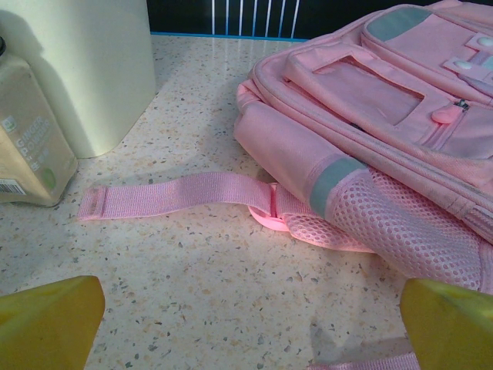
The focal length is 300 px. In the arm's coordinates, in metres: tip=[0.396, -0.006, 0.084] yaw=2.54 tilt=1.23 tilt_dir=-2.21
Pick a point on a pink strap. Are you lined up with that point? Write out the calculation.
Pink strap: pixel (146, 200)
Going straight down, the gripper lands at: (236, 356)
Offset right in the image ~ -0.066 m
Offset up in the image ~ 0.092 m
Image right, in the arm's axes = (cos(yaw), sin(yaw)) = (cos(2.54), sin(2.54)) = (-0.824, 0.566)
Image up, in the arm's axes = (-sin(yaw), cos(yaw)) = (-0.566, -0.824)
Move = offset right * image right + offset up * image up = -0.066 * (-0.824, 0.566) + 0.092 * (-0.566, -0.824) = (0.002, -0.113) m
New position = tip + move = (0.396, -0.006) + (0.002, -0.113) = (0.398, -0.119) m
Length of the move = sqrt(0.002**2 + (-0.113)**2) = 0.113 m
Lined up (within 0.02 m)? 0.113 >= 0.02, so no
